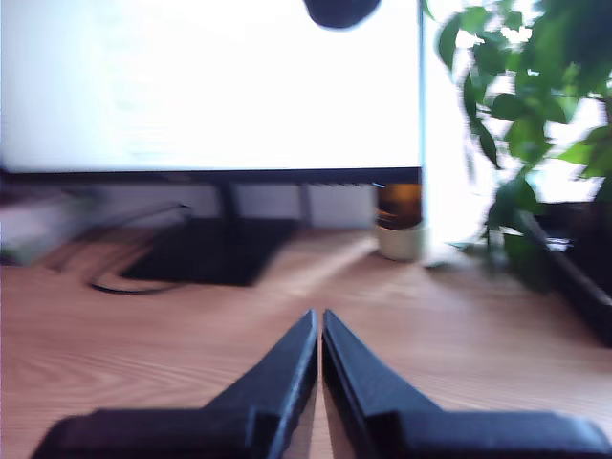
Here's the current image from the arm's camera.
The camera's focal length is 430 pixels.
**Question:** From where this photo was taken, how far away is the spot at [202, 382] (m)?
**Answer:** Roughly 0.347 meters.

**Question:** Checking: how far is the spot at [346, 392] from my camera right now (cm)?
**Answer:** Roughly 8.7 centimeters.

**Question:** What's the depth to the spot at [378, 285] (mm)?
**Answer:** Roughly 451 millimeters.

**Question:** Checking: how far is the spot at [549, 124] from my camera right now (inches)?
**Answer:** Roughly 14.2 inches.

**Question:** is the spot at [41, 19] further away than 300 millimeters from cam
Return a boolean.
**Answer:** True

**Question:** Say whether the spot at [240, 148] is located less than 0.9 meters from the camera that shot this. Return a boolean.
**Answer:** True

